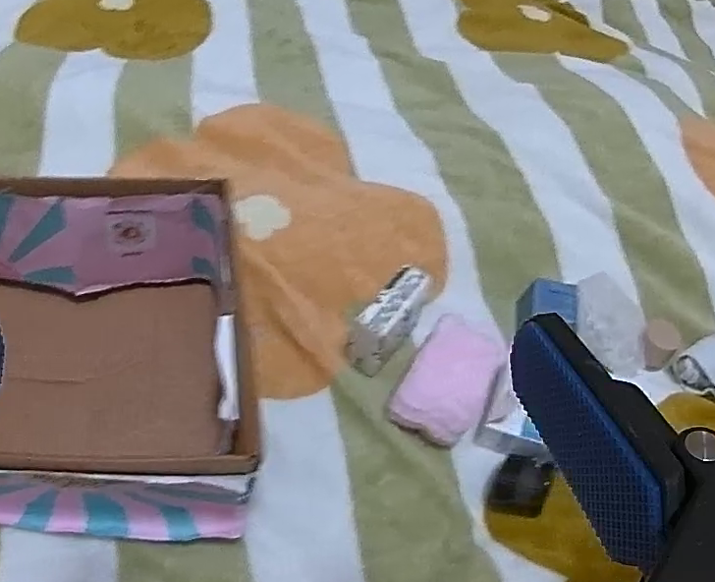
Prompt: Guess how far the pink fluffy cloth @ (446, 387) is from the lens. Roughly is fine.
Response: Approximately 364 millimeters.

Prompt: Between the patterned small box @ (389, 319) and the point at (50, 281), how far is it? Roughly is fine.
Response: Approximately 220 millimeters.

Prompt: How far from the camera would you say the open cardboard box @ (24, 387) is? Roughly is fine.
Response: Approximately 339 millimeters.

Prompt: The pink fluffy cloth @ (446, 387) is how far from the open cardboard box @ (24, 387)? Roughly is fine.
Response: Approximately 260 millimeters.

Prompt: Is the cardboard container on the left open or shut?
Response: Open

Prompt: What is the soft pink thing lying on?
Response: A striped, flowery blanket

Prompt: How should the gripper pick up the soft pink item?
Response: Gently, with a light squeeze

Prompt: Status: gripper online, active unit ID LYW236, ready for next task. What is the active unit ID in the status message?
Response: The active unit ID is LYW236.

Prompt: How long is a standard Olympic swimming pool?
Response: A standard Olympic swimming pool is 50 metres long.

